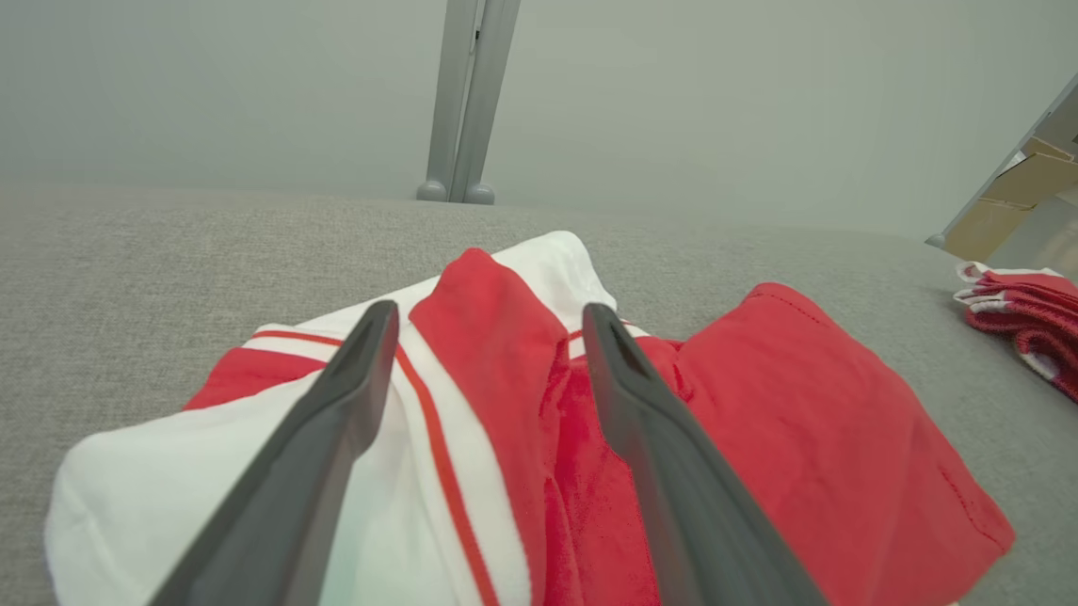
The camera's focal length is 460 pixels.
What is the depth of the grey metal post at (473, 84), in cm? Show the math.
Actual size ≈ 7.7 cm
Edge pixels: (438, 79), (501, 88)
Size in the image = sqrt((501 - 438)^2 + (88 - 79)^2) = 64 px
Depth = focal length * actual size / size in the image = 460 * 7.7 / 64 = 55.3 cm
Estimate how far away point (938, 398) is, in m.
0.237
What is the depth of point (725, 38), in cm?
55.9
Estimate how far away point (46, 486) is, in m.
0.127
